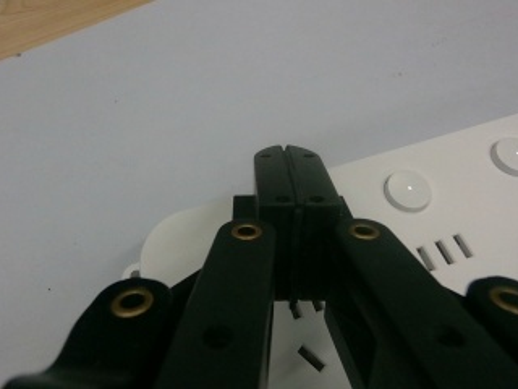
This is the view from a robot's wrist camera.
Estimate how far the white power strip @ (484, 195) lies from the round button @ (408, 190) in the physical scene.
Answer:
About 2.6 cm.
Confirm or deny: the round button @ (408, 190) is wider than 3 cm. Answer yes or no.
Answer:
No.
depth from camera for the white power strip
Answer:
About 11.6 cm.
